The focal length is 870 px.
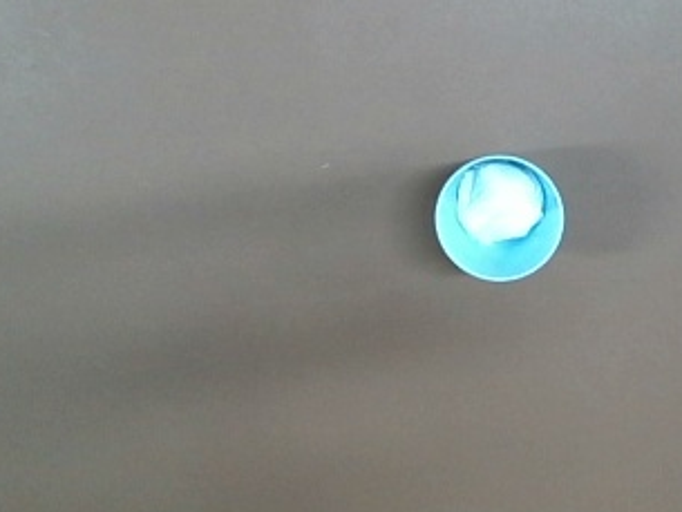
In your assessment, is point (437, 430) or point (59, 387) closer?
point (437, 430)

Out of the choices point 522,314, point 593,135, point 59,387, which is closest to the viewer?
point 593,135

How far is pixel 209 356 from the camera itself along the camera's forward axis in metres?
0.66

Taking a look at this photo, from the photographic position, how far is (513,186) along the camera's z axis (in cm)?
55.5

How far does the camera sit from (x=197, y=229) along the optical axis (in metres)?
0.63

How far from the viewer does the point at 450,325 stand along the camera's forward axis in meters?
0.62

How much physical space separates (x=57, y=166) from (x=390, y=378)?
0.28 metres

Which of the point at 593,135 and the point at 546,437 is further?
the point at 546,437

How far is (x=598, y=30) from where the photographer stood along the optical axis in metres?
0.55

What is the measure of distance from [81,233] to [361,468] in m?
0.26

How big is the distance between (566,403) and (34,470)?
0.40m

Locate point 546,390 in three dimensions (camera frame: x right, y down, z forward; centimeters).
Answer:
(14.8, 9.7, 61.6)

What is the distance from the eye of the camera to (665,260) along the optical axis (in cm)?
57.6

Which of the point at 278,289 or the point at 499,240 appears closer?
the point at 499,240

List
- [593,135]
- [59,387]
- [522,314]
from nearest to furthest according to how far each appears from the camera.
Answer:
[593,135] < [522,314] < [59,387]

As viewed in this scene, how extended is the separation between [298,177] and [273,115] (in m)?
0.05

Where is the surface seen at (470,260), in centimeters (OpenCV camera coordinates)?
(8.5, 0.3, 56.1)

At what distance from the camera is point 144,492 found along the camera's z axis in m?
0.69

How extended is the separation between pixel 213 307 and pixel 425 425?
0.575 ft

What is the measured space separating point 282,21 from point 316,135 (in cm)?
7.8

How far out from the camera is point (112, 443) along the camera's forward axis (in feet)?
2.25

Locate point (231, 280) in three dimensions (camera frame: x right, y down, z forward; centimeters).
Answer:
(-7.5, 1.7, 63.7)

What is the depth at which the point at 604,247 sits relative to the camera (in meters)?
0.58
